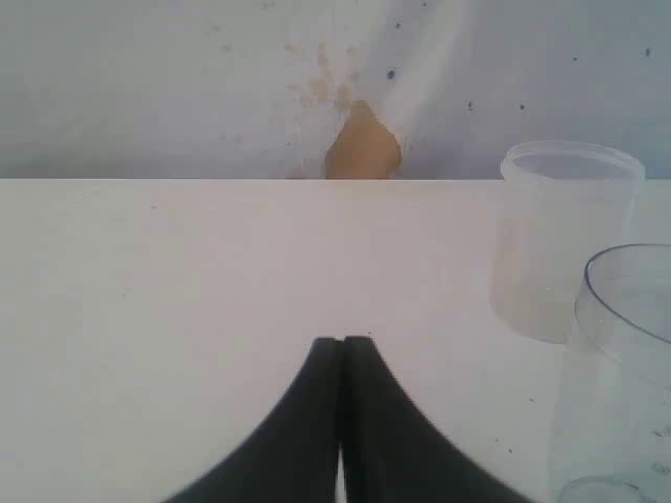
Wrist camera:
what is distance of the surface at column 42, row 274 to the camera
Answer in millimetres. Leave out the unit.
494

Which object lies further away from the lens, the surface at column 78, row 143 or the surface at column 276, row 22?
surface at column 78, row 143

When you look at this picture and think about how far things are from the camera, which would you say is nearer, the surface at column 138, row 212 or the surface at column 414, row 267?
surface at column 414, row 267

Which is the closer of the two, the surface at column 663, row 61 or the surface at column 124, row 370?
surface at column 124, row 370

